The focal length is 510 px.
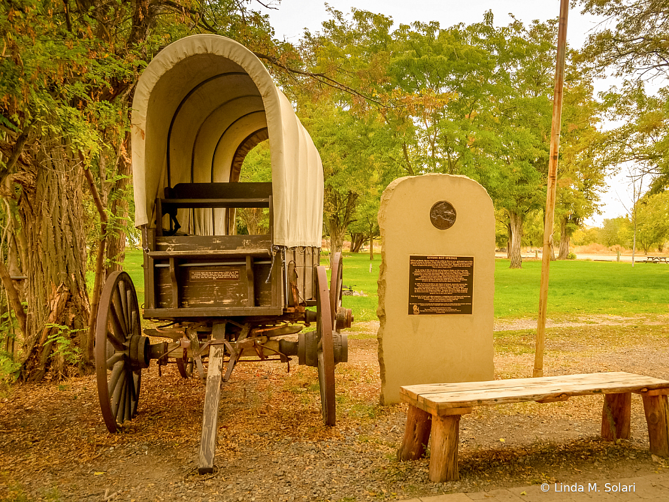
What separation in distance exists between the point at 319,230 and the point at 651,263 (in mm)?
43521

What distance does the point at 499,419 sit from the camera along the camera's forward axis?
5.02 m

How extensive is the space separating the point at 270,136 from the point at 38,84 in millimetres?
1891

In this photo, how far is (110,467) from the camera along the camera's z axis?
396 centimetres

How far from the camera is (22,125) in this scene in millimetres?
4879

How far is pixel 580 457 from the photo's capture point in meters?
4.04

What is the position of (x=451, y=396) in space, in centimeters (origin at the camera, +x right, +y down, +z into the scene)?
(86, 107, 373)

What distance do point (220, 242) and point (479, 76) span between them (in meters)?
15.3

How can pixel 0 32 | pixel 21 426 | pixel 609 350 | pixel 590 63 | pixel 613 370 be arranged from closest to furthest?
pixel 0 32, pixel 21 426, pixel 613 370, pixel 609 350, pixel 590 63

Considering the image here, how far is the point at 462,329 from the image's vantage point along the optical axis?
573 centimetres

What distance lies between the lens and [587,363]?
24.9ft

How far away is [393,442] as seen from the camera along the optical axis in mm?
4453

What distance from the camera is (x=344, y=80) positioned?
1336 cm

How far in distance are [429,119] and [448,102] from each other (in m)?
0.88

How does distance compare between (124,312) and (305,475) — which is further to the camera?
(124,312)

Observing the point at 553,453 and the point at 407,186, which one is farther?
the point at 407,186

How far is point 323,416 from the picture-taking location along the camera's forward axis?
498 cm

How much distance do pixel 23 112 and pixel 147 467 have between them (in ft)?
11.3

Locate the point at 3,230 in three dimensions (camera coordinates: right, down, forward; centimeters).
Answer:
(-447, -28, 684)

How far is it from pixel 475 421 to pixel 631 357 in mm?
4426

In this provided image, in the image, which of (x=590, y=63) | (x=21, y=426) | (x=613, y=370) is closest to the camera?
(x=21, y=426)

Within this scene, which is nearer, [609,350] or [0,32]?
[0,32]

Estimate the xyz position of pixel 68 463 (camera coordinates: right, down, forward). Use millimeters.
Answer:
(-2122, 1695, 4035)
